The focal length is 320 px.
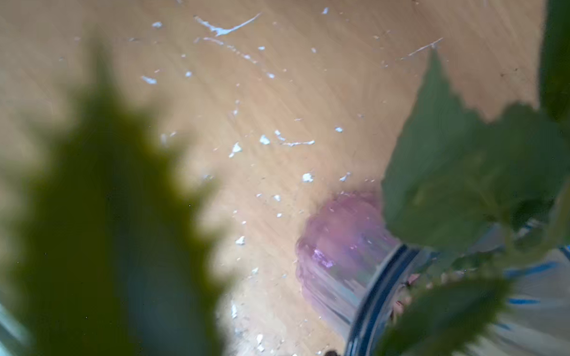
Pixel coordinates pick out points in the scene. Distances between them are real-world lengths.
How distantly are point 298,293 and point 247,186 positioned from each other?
103 millimetres

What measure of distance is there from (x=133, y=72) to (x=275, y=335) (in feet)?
0.810

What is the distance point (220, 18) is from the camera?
12.08 inches

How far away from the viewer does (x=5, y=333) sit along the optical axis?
0.964 ft

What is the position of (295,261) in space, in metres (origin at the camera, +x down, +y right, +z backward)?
(0.072, 0.012, -0.298)

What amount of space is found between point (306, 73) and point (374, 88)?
6.7cm

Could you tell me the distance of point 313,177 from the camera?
302 mm

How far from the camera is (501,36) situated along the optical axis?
1.023 feet

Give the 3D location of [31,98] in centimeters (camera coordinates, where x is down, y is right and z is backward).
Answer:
(-5.9, -19.8, -30.4)

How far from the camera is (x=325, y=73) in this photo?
30.7cm

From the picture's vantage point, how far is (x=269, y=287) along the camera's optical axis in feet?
0.974

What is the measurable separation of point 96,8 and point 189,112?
10.7 centimetres

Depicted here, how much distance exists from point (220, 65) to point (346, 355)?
0.889 feet

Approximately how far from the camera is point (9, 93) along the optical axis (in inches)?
11.99

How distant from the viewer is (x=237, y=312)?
29.6 centimetres

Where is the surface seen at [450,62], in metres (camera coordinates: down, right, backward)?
(-0.113, 0.173, -0.310)

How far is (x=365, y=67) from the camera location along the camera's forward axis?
0.308 metres

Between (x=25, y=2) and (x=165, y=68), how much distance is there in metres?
0.113
